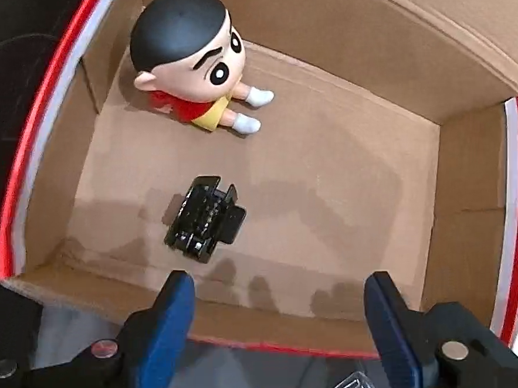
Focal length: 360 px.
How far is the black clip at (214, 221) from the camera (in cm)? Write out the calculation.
Real span ≈ 3.7 cm
Endpoints: (180, 205), (237, 233)
Apparent span = √((237 - 180)² + (233 - 205)²) = 64 px
Depth = focal length × real span / apparent span = 360 × 3.7 / 64 = 20.8 cm
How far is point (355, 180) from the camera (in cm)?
29.8
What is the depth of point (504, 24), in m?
0.197
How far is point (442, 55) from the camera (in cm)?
23.7
